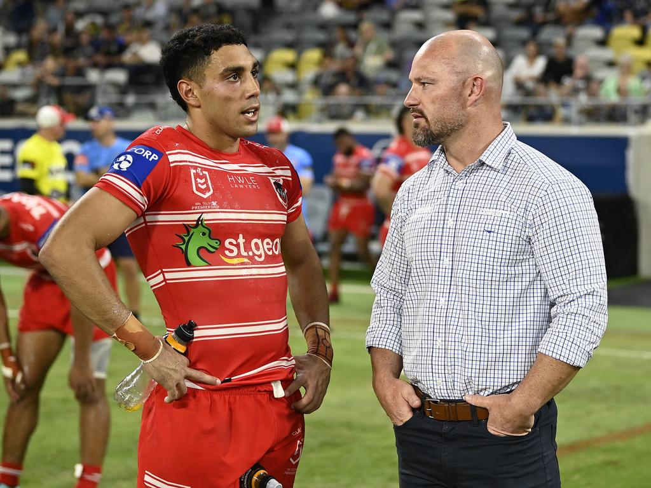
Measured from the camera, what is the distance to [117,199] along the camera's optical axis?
3195 mm

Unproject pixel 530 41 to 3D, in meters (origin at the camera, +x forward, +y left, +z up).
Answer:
(17.56, -3.54, 3.49)

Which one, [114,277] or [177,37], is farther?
[114,277]

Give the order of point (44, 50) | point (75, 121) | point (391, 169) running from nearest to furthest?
point (391, 169) → point (75, 121) → point (44, 50)

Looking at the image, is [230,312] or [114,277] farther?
[114,277]

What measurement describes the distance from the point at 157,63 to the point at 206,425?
678 inches

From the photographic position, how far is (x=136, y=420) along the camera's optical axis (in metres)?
7.82

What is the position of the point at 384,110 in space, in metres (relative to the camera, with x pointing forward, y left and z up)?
(16.84, -0.97, 2.20)

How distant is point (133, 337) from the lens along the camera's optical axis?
320 cm

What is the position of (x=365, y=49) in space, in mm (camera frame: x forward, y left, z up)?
(19203, -749, 3675)

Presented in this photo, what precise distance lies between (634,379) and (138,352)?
21.9 feet

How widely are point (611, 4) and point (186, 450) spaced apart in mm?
16786

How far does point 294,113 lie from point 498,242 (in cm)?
1473

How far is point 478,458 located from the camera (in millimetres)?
3262

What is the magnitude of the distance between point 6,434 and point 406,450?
3167 mm

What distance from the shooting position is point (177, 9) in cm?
2289

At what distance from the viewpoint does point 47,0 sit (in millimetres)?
25500

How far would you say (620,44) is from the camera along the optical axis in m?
17.6

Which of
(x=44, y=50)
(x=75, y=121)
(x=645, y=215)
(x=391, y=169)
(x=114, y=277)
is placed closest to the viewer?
(x=114, y=277)

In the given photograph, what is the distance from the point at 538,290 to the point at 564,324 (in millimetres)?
177

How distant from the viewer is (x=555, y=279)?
10.4ft

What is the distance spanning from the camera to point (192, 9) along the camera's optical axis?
71.8 ft
